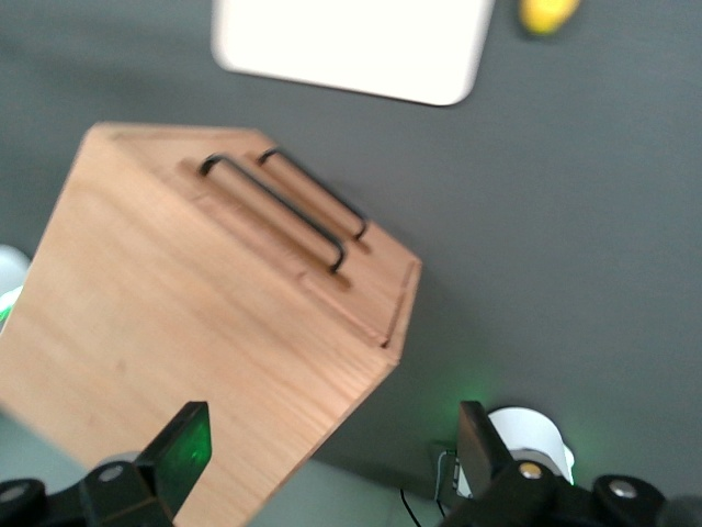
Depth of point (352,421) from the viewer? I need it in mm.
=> Depth: 804 mm.
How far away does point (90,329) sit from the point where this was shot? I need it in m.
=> That's 0.422 m.
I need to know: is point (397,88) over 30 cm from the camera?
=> yes
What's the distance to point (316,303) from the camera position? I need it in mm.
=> Point (316,303) sits about 361 mm away.
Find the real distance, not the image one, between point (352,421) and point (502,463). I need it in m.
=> I'd say 0.744 m.
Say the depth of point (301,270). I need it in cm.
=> Approximately 39.3 cm.
